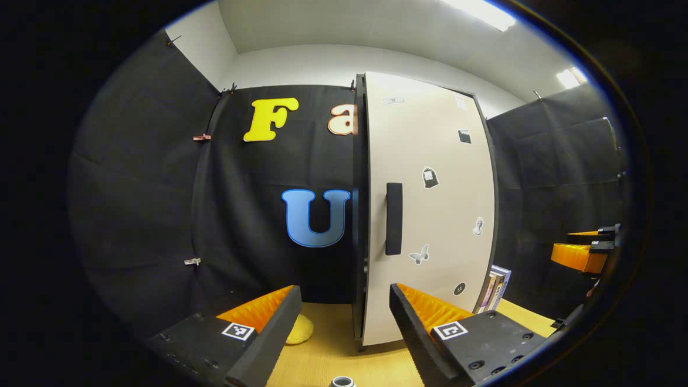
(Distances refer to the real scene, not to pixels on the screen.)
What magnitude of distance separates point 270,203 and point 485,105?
1800mm

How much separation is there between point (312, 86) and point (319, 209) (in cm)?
85.9

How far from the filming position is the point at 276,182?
0.86m

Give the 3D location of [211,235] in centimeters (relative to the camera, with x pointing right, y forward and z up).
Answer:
(-67.8, 76.2, -23.7)

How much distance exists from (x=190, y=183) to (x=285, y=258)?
2.165ft

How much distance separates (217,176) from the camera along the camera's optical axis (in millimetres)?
809

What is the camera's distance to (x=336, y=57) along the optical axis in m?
1.03

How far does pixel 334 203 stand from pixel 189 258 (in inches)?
32.02

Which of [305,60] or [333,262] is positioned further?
[305,60]

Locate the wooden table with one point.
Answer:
[328, 360]

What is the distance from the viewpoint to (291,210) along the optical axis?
0.85 metres

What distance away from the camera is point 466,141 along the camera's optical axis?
368mm

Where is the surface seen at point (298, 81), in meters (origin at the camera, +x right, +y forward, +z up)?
(-0.294, 0.989, 0.824)

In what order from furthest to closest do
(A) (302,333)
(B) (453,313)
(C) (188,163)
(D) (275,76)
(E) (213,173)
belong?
1. (D) (275,76)
2. (E) (213,173)
3. (C) (188,163)
4. (A) (302,333)
5. (B) (453,313)

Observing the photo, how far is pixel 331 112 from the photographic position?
0.97 meters

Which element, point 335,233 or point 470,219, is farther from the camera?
point 335,233

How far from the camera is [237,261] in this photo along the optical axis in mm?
799

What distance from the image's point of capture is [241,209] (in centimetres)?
82.2
